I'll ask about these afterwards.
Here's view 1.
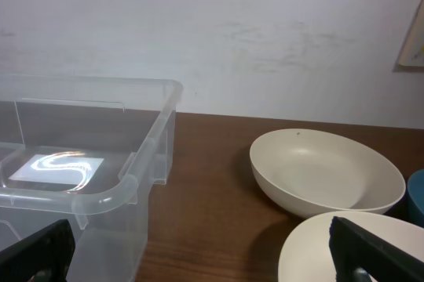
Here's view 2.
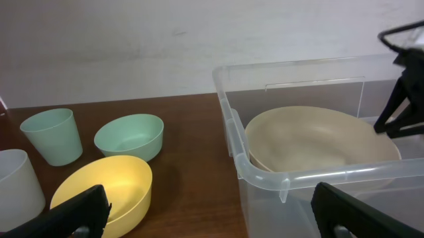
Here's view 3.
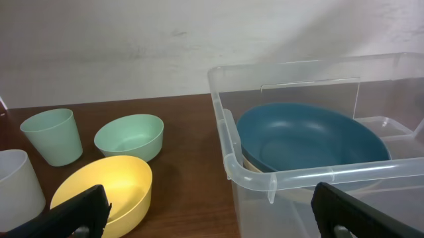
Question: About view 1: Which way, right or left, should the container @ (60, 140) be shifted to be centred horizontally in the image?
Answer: right

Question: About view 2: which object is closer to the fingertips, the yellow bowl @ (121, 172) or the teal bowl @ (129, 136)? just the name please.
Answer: yellow bowl

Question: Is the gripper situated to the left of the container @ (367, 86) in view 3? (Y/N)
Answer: Y.

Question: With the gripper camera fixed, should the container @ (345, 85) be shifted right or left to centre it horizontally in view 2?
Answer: left

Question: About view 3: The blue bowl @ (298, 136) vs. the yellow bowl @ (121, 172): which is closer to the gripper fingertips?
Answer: yellow bowl

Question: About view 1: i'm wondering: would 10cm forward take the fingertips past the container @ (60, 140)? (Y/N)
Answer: N.

